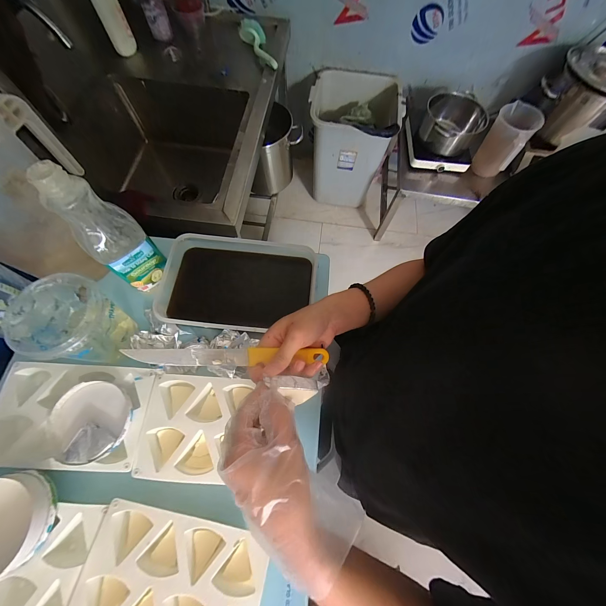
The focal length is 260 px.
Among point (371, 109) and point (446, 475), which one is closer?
point (446, 475)

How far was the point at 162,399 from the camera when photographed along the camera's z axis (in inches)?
15.79

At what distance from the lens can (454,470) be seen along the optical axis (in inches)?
15.42

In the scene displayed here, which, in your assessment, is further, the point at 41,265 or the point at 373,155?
the point at 373,155

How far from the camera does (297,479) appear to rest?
200 millimetres

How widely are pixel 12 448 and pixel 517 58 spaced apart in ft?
7.44

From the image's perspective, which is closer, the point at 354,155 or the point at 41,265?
the point at 41,265

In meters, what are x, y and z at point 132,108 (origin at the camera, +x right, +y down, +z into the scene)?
(-0.633, -0.723, 0.952)

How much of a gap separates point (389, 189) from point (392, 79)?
0.52 m

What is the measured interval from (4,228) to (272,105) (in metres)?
1.13

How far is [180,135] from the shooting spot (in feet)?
3.44

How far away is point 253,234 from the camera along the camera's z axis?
128.7 centimetres

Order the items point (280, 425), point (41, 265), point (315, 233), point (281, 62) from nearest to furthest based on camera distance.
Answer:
point (280, 425), point (41, 265), point (281, 62), point (315, 233)

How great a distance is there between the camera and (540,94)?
1271 millimetres

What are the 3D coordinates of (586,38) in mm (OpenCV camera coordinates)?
(1297, -1207, 1171)

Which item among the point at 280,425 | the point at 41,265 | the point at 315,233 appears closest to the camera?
the point at 280,425

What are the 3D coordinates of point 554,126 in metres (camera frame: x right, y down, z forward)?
(1.140, -0.799, 1.164)

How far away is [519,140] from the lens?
43.60 inches

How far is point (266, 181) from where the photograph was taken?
124.7 cm

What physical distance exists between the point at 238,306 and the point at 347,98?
4.611ft

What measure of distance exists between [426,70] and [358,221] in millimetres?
762

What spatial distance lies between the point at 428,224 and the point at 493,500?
5.157 feet

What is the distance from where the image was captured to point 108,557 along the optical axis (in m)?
0.33
